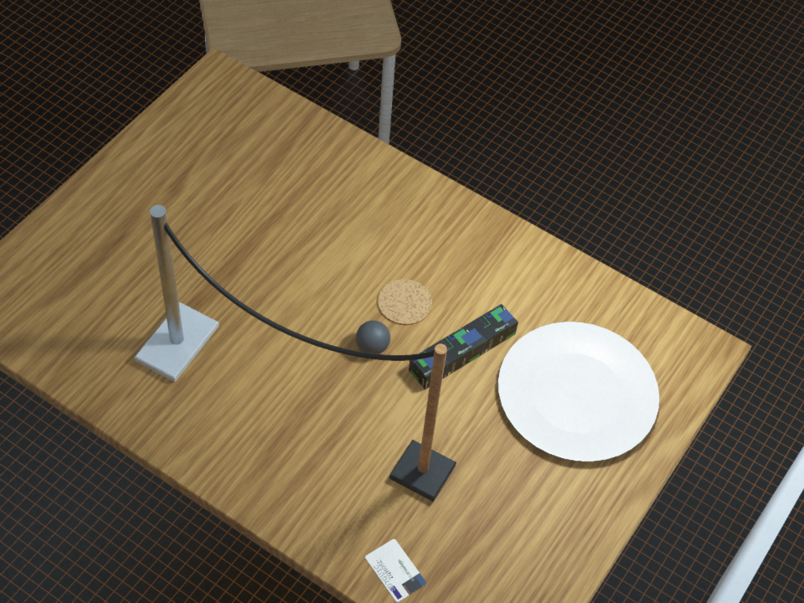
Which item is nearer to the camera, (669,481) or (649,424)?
(649,424)

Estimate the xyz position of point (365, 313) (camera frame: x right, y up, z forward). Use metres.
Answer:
(-0.061, -0.020, 2.261)

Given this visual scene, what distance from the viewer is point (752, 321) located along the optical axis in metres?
3.279

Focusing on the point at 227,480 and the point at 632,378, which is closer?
the point at 227,480

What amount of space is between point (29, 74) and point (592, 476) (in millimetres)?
2156

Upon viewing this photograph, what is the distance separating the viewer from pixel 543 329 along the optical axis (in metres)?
2.245

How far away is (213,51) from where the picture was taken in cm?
258.2

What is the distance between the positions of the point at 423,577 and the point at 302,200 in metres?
0.732

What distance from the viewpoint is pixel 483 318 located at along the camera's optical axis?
87.49 inches

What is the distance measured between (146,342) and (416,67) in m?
1.726

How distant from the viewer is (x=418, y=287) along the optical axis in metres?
2.292

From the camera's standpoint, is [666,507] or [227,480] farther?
[666,507]

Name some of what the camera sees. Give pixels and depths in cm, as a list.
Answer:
- ball (373, 337): 217.2 cm
- plate (579, 391): 219.3 cm

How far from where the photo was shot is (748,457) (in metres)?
3.064

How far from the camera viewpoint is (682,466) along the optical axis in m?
3.041

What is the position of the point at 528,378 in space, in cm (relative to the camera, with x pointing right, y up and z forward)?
(20.6, -12.4, 220.0)

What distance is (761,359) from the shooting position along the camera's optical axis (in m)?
3.217

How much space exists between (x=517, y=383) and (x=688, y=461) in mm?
1003
